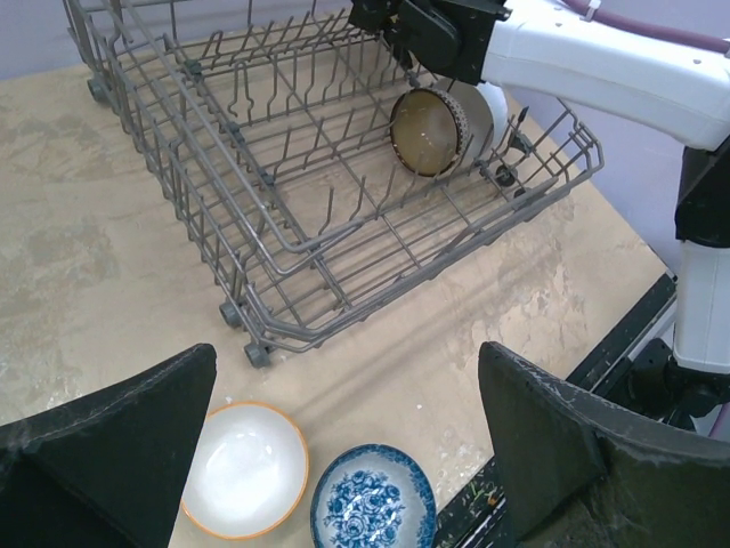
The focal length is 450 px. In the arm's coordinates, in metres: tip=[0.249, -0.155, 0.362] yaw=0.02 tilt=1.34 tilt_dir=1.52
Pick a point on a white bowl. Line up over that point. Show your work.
White bowl: at (249, 468)
Spot straight below the gripper: (262, 461)
Gap right in the image ≈ -0.012 m
Gap up in the image ≈ -0.006 m
Image right, in the arm's axes = (cos(yaw), sin(yaw)) = (cos(0.02), sin(0.02)) = (1.000, 0.020)
Image up, in the arm's axes = (-sin(yaw), cos(yaw)) = (-0.020, 1.000)
Move = gap right · image right + gap up · image up = -0.012 · (1.000, 0.020) + (-0.006) · (-0.020, 1.000) = (-0.012, -0.006) m
Target = tip + move = (0.249, -0.155) + (-0.012, -0.006) = (0.237, -0.161) m
Distance to move = √((-0.012)² + (-0.006)²) = 0.013 m
Lined up to begin with (within 0.02 m)? 0.013 < 0.02, so yes
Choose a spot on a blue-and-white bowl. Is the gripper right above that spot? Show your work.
Blue-and-white bowl: at (373, 501)
Spot straight below the gripper: (262, 461)
Gap right in the image ≈ 0.114 m
Gap up in the image ≈ -0.033 m
Image right, in the arm's axes = (cos(yaw), sin(yaw)) = (cos(0.02), sin(0.02)) = (1.000, 0.020)
Image up, in the arm's axes = (-sin(yaw), cos(yaw)) = (-0.020, 1.000)
Move = gap right · image right + gap up · image up = 0.114 · (1.000, 0.020) + (-0.033) · (-0.020, 1.000) = (0.115, -0.031) m
Target = tip + move = (0.249, -0.155) + (0.115, -0.031) = (0.364, -0.186) m
Distance to move = √(0.115² + (-0.031)²) = 0.119 m
Lined up (within 0.02 m)? 0.119 ≥ 0.02, so no
